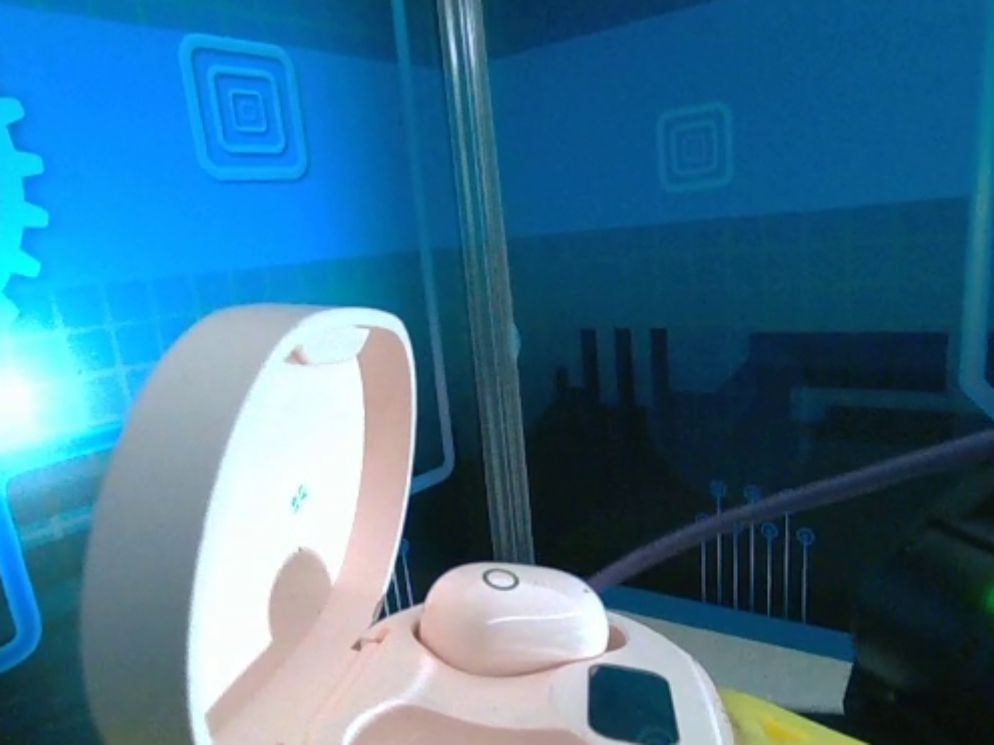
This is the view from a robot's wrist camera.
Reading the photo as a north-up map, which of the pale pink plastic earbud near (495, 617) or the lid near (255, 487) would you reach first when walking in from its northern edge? The lid.
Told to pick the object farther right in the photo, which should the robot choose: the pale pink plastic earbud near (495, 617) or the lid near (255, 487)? The pale pink plastic earbud.
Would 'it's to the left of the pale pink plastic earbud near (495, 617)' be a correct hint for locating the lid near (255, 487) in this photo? Yes.
